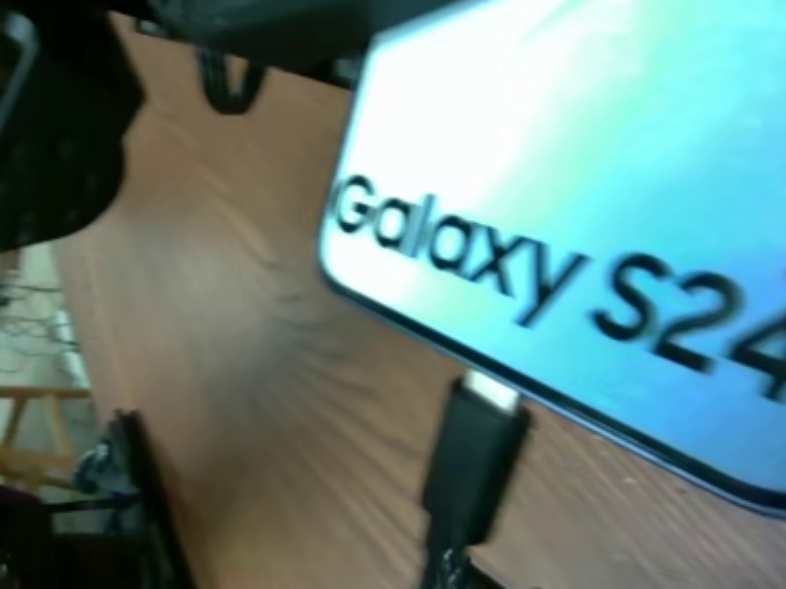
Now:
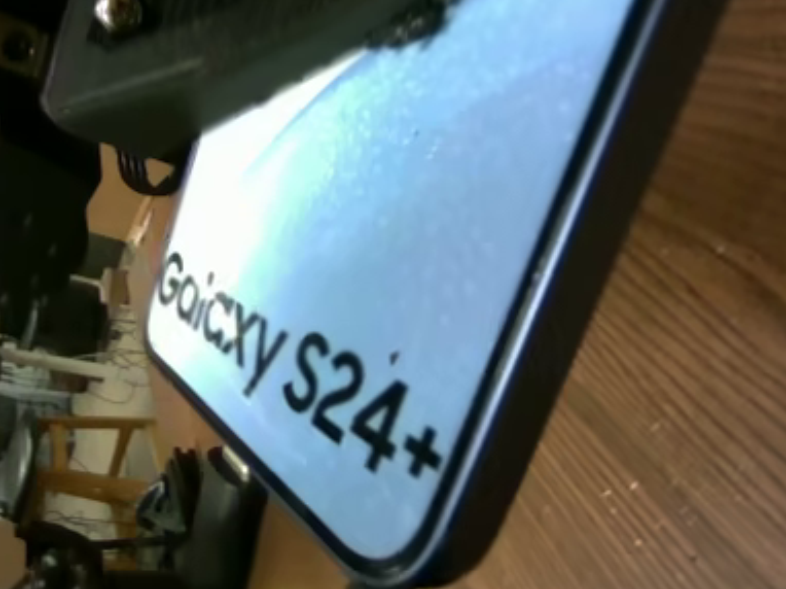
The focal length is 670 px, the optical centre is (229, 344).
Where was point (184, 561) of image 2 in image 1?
[136, 522]
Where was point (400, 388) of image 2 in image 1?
moved
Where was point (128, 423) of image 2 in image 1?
[23, 392]
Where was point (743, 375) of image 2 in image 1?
hidden
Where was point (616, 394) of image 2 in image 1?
hidden
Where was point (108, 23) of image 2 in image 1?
out of view
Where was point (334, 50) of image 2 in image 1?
out of view
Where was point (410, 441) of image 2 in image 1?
moved
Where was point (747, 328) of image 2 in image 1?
hidden
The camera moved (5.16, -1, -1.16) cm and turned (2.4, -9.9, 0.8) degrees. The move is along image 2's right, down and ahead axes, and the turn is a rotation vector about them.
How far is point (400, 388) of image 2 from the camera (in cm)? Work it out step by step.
Match in image 1: it moved, so can't triangulate
Depth ≈ 5.7 cm
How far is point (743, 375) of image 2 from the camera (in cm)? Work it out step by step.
Match in image 1: hidden, so can't triangulate
Depth ≈ 21.4 cm
